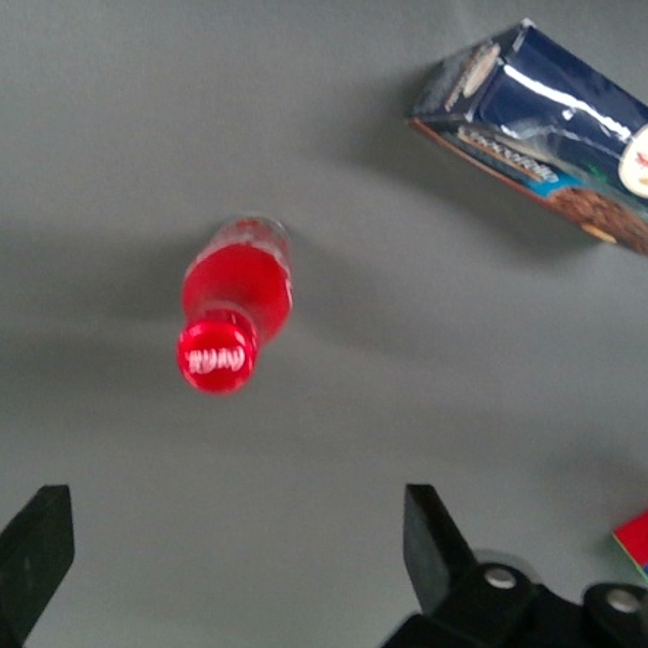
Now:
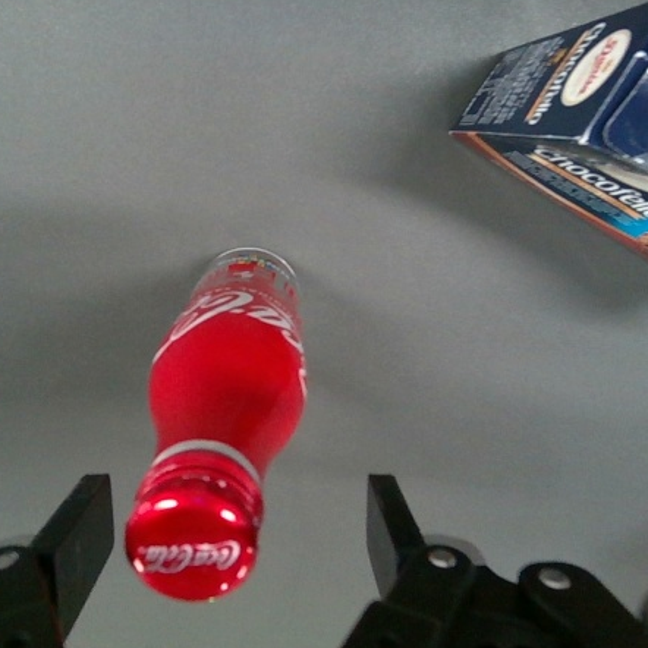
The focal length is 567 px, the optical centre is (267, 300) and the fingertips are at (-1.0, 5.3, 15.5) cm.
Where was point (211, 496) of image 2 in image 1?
[228, 324]
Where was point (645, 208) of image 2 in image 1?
[542, 173]
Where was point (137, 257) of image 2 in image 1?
[165, 221]
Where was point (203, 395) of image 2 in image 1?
[221, 281]
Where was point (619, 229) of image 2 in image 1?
[533, 192]
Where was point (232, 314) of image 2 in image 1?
[239, 244]
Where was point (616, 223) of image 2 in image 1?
[529, 187]
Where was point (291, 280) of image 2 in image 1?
[284, 236]
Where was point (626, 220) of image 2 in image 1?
[534, 184]
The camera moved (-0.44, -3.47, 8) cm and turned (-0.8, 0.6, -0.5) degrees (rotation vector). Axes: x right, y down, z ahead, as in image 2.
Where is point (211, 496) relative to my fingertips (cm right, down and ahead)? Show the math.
In image 1: (228, 324)
Lens distortion: small
With the camera's turn undone = (228, 324) rotated by (0.8, -0.6, 0.5) degrees = (222, 316)
Disparity in y = 316 - 496 = -180 px
Pixels from centre = 316 - 300 = 16 px
Depth = (focal length * move down - pixels from centre * move ahead) / disparity = (567 * (-3.47) - 16 * 8) / (-180) = (-1967.49 - 128) / (-180) = -2095.49 / (-180) = 11.6 cm
Right of the camera = (x - centre x) * depth / focal length = (211 - 267) * 11.6 / 567 = -1.1 cm
Down from the camera = (y - centre y) * depth / focal length = (496 - 300) * 11.6 / 567 = 4.0 cm
From the fingertips = (right, down, depth) - fingertips = (-1.1, 4.0, 11.6) - (-1.0, 5.3, 15.5) = (-0.1, -1.3, -3.9) cm
Between the fingers? maybe
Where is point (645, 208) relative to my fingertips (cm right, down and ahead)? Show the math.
In image 1: (542, 173)
Lens distortion: small
With the camera's turn undone = (542, 173) rotated by (0.8, -0.6, 0.5) degrees = (537, 168)
Disparity in x = 537 - 645 = -108 px
Pixels from centre = 537 - 267 = 270 px
Depth = (focal length * move right - pixels from centre * move ahead) / disparity = (567 * (-0.44) - 270 * 8) / (-108) = (-249.48 - 2160) / (-108) = -2409.48 / (-108) = 22.3 cm
Right of the camera ~ 15.1 cm
Down from the camera ~ -3.7 cm
From the fingertips = (right, down, depth) - fingertips = (15.1, -3.7, 22.3) - (-1.0, 5.3, 15.5) = (16.1, -9.0, 6.8) cm
Between the fingers? no
